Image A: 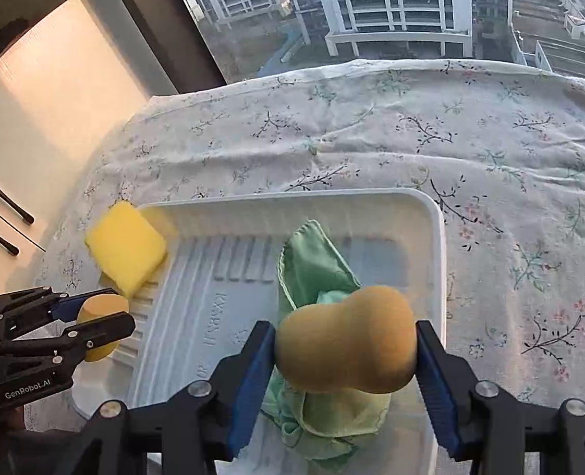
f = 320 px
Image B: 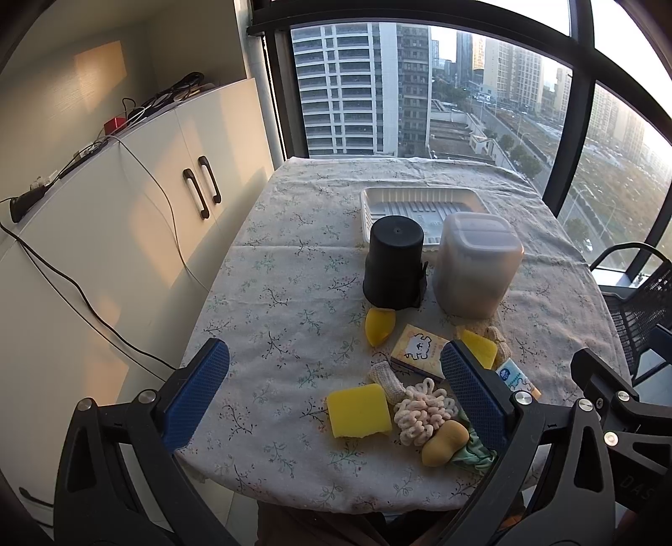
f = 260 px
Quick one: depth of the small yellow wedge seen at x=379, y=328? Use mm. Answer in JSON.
{"result_mm": 321}
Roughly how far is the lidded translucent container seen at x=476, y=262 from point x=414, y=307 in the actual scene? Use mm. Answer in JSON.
{"result_mm": 124}
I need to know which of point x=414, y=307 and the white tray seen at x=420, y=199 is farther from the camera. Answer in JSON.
{"result": "white tray seen at x=420, y=199"}
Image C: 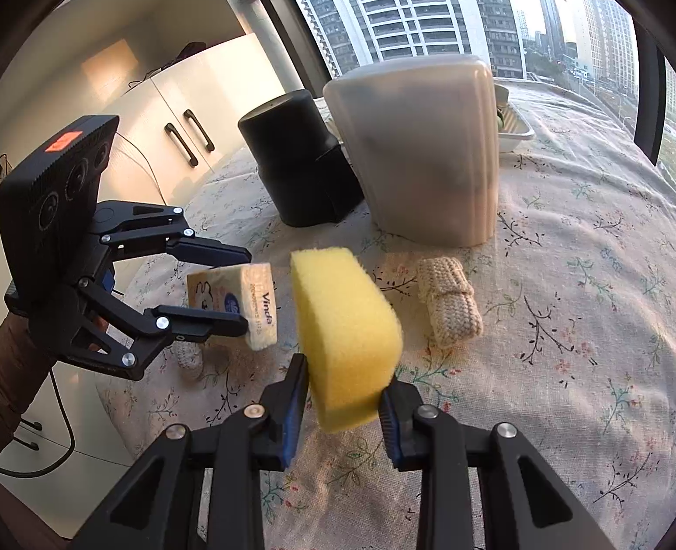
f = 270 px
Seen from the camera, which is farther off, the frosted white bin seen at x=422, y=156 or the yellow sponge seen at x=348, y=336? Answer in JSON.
{"result": "frosted white bin"}
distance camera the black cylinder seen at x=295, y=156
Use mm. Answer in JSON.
{"result_mm": 203}
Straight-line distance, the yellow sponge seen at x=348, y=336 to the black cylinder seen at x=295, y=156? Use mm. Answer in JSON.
{"result_mm": 172}
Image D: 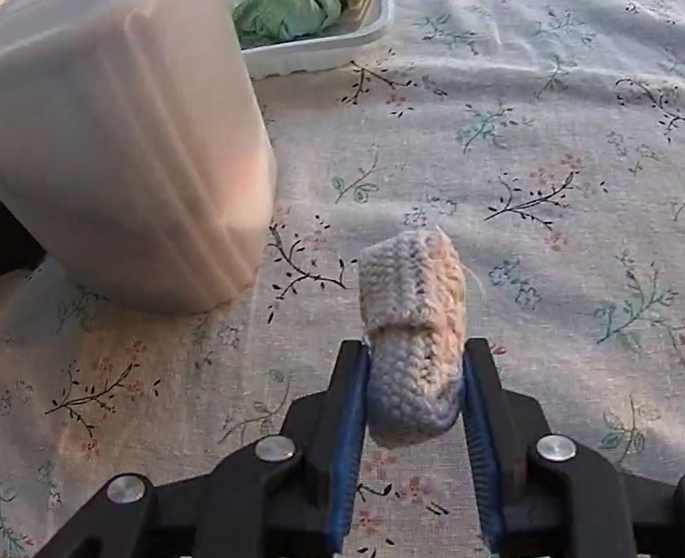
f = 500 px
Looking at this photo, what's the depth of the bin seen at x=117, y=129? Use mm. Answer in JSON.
{"result_mm": 129}
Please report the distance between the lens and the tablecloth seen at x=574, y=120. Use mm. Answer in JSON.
{"result_mm": 224}
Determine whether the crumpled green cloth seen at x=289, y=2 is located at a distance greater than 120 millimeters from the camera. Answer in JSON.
{"result": true}
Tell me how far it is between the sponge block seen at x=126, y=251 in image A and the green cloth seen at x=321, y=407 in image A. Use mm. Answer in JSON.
{"result_mm": 207}
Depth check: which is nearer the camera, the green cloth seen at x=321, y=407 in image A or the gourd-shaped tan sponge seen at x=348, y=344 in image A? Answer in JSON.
{"result": "gourd-shaped tan sponge"}
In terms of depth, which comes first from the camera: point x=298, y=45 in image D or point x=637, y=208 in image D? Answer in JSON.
{"result": "point x=637, y=208 in image D"}
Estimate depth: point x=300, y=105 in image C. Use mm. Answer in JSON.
{"result_mm": 181}
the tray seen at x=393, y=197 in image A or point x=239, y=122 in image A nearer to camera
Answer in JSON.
{"result": "tray seen at x=393, y=197 in image A"}
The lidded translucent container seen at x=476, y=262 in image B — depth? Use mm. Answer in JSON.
{"result_mm": 278}
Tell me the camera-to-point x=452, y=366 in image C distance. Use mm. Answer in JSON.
{"result_mm": 132}
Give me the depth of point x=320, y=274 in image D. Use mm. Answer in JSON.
{"result_mm": 204}
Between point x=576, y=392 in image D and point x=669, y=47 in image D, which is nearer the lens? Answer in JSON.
{"result": "point x=576, y=392 in image D"}
